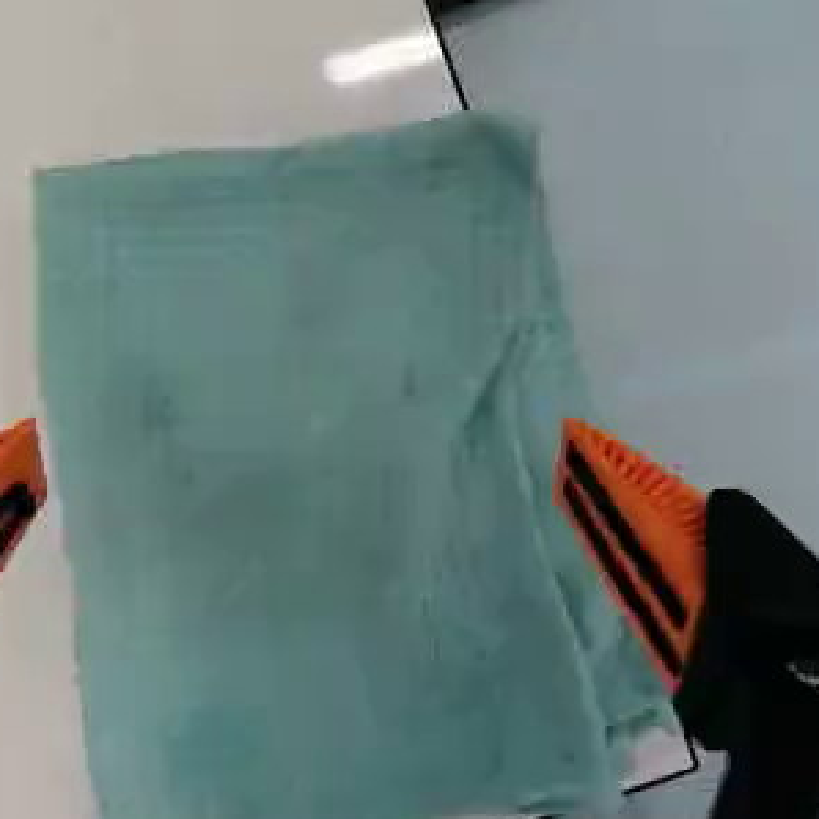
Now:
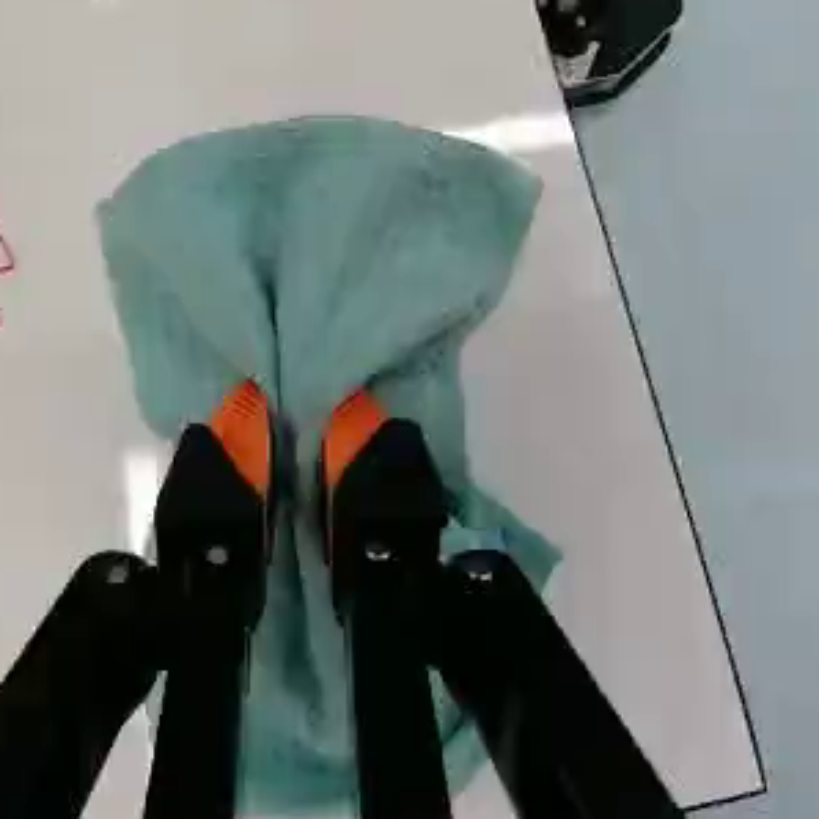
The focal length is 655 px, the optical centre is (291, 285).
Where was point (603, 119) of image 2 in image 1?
[544, 0]
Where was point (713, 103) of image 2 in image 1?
out of view
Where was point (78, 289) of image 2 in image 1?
out of view
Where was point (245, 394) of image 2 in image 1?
moved
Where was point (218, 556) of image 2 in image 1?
moved
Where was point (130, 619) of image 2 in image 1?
on the gripper
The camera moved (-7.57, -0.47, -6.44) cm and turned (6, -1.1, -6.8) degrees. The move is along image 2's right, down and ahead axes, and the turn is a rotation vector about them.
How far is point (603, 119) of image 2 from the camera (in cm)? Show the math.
Match in image 1: (544, 0)
Lens distortion: small
Corrected for the turn = (544, 0) rotated by (-6, 1.1, 6.8) degrees = (576, 107)
Disparity in x = 576 - 603 = -27 px
Pixels from centre = 576 - 291 = 285 px
Depth = (focal length × move right - pixels from centre × move ahead) / disparity = (655 × (-7.57) - 285 × (-6.44)) / (-27) = (-4958.35 - (-1835.4)) / (-27) = -3122.95 / (-27) = 115.7 cm
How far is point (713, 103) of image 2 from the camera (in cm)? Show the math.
Match in image 1: out of view, so can't triangulate
Depth ≈ 116.5 cm
